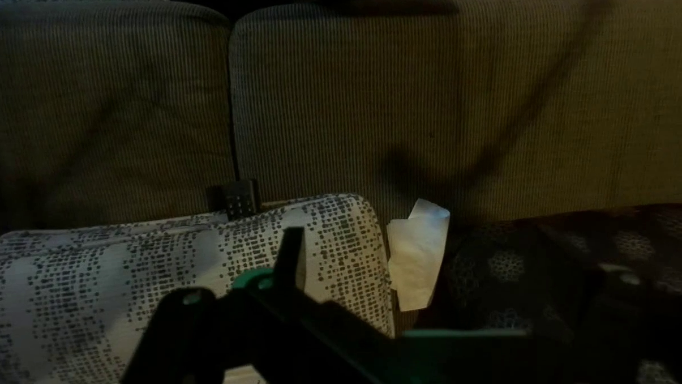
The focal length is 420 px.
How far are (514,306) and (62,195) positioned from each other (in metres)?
0.703

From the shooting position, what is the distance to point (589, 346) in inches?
3.26

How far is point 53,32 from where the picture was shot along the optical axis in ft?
1.931

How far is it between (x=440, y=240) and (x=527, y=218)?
0.165m

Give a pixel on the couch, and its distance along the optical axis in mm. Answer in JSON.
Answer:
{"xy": [338, 110], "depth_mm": 620}

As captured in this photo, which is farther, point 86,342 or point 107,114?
point 107,114

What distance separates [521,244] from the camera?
658 mm

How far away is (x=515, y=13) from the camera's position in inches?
24.28

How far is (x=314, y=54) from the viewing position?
59.4 cm

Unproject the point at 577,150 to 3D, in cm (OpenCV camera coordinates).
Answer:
(39.0, -6.8, 68.5)

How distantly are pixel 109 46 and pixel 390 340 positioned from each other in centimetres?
65.8

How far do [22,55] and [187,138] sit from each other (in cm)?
24.9

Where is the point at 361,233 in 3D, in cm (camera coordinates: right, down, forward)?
(2.8, 5.5, 54.9)

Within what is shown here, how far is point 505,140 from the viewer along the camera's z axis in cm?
66.8

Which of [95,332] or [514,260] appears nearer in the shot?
[95,332]

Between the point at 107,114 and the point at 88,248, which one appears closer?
the point at 88,248

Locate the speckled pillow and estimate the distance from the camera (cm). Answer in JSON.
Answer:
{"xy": [168, 263], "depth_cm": 52.2}

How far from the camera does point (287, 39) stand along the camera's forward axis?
0.588m

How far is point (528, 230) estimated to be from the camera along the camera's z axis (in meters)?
0.686
